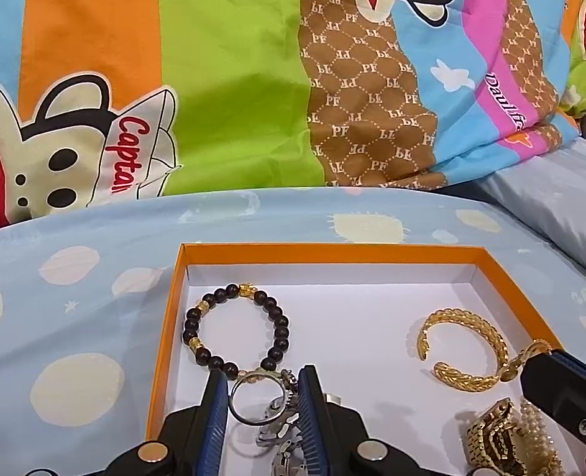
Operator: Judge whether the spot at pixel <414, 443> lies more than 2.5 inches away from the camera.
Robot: yes
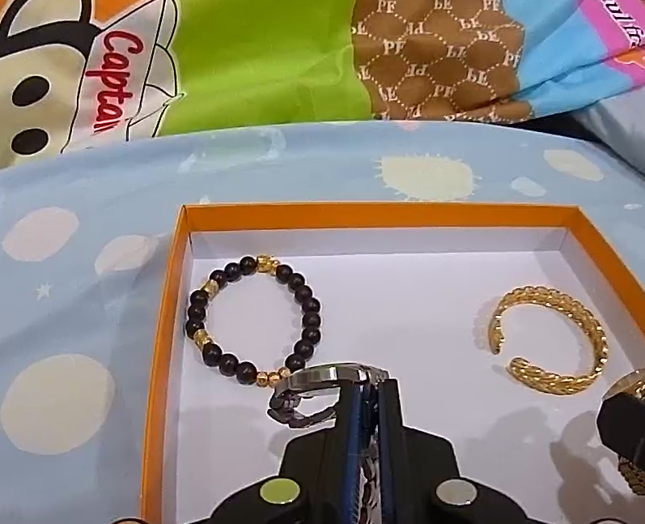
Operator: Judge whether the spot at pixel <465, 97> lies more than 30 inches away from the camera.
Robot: no
